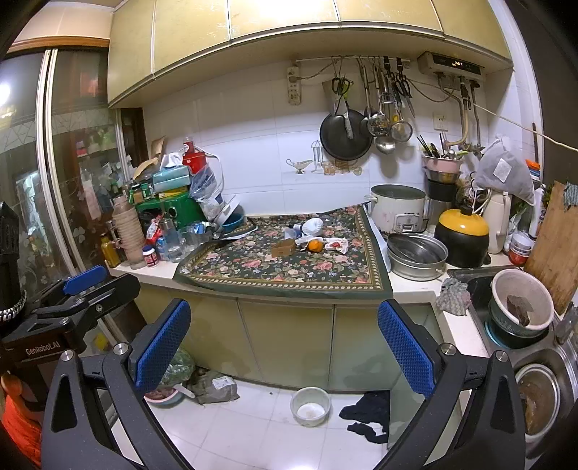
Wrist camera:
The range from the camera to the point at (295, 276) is twenty-seven inches.
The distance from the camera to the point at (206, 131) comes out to forty inches.
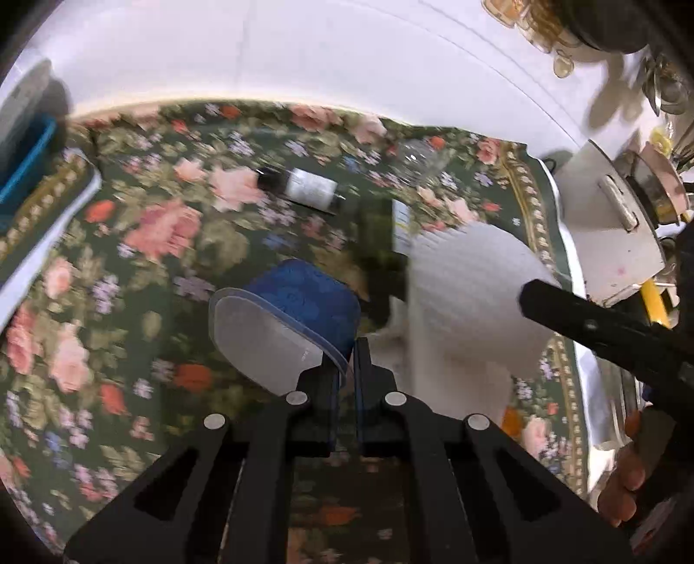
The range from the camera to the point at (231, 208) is seven inches.
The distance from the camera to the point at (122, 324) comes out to five inches.
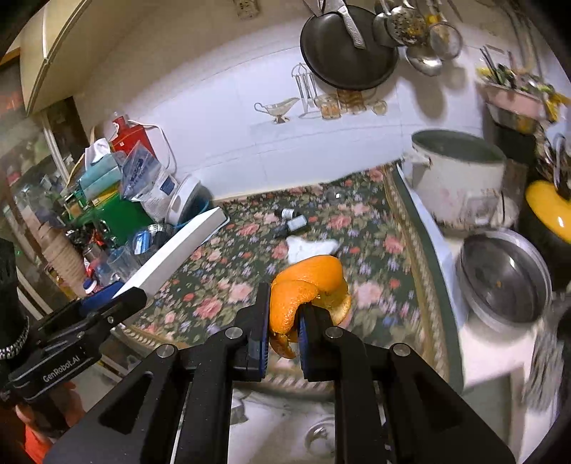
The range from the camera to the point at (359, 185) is twenty-three inches.
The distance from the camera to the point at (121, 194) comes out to twenty-one inches.
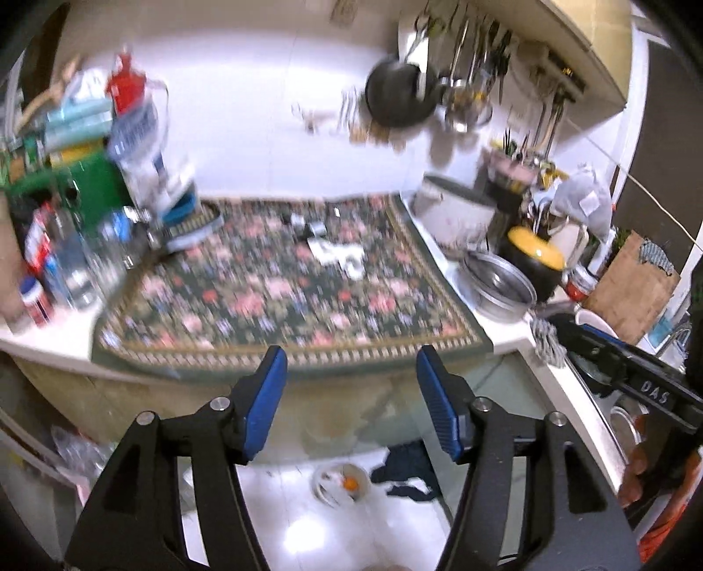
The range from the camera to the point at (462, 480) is twenty-seven inches.
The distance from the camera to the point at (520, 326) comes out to twenty-two inches.
